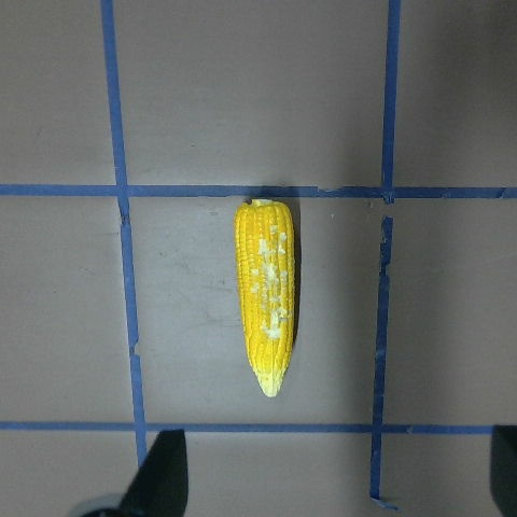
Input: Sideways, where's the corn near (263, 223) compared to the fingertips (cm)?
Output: left by 4.1 cm
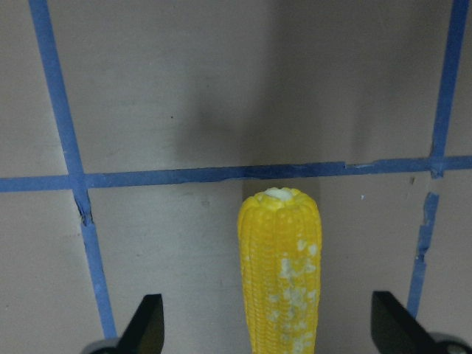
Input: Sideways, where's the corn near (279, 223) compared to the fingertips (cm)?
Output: right by 1.0 cm
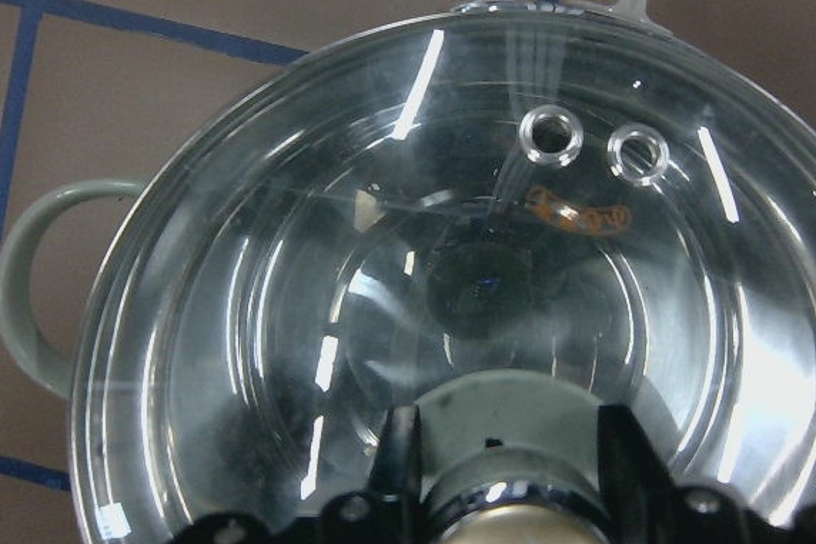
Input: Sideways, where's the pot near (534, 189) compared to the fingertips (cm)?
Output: right by 1.4 cm
